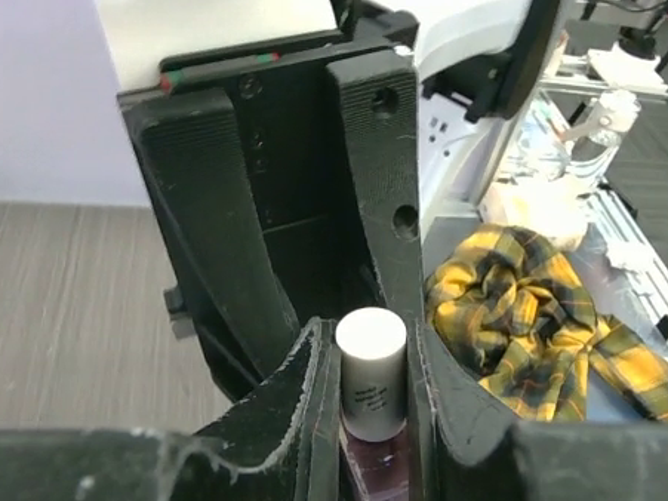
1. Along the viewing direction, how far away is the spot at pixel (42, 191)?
Roughly 0.806 metres
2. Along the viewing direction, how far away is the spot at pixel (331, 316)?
Roughly 0.202 metres
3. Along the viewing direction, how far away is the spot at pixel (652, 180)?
Roughly 2.789 metres
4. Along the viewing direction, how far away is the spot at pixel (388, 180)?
Roughly 0.157 metres
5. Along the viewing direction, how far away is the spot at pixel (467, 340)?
Roughly 0.634 metres
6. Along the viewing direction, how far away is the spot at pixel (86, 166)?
Roughly 0.820 metres
